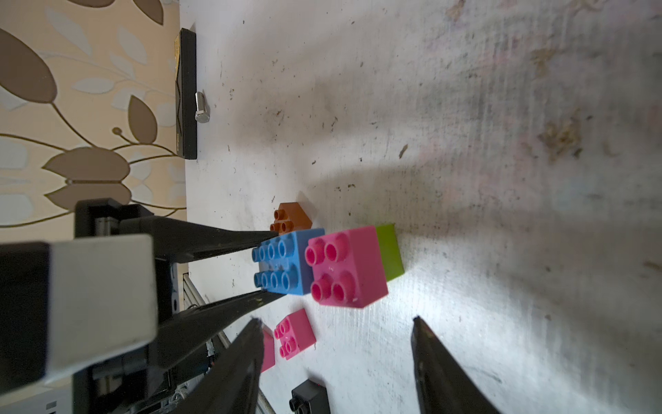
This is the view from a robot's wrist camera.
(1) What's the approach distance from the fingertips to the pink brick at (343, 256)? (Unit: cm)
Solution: 2.3 cm
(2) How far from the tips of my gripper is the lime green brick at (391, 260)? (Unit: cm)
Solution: 5.9 cm
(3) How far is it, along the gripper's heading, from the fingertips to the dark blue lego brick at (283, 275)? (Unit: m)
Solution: 0.049 m
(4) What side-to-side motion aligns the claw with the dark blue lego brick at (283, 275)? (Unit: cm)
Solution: Left by 3.5 cm
